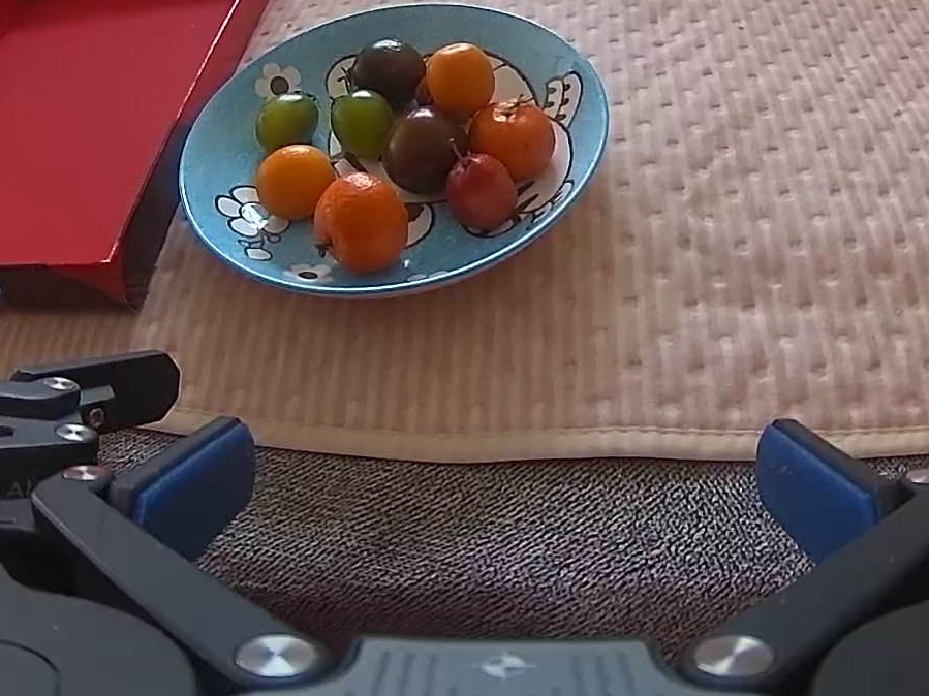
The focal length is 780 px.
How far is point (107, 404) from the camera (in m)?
0.161
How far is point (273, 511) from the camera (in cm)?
27.0
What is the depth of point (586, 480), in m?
0.268
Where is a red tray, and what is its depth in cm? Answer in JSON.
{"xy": [33, 159], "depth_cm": 40.2}
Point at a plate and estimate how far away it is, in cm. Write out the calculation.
Position in the image: (533, 62)
Opposite edges: (183, 204), (605, 98)
Size in pixels = sqrt((605 - 183)^2 + (204 - 98)^2) = 435 px
Physical size ≈ 20.0 cm
Distance from the camera = focal length * physical size / size in pixels = 780 * 20.0 / 435 = 35.9 cm
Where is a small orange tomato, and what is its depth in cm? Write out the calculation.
Position in the image: (516, 131)
Opposite edges: (480, 110), (550, 160)
Size in pixels = sqrt((550 - 480)^2 + (160 - 110)^2) = 86 px
Physical size ≈ 3.8 cm
Distance from the camera = focal length * physical size / size in pixels = 780 * 3.8 / 86 = 34.5 cm
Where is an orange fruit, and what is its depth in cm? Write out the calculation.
Position in the image: (291, 174)
Opposite edges: (271, 213), (313, 145)
Size in pixels = sqrt((313 - 271)^2 + (213 - 145)^2) = 80 px
Physical size ≈ 3.6 cm
Distance from the camera = focal length * physical size / size in pixels = 780 * 3.6 / 80 = 35.1 cm
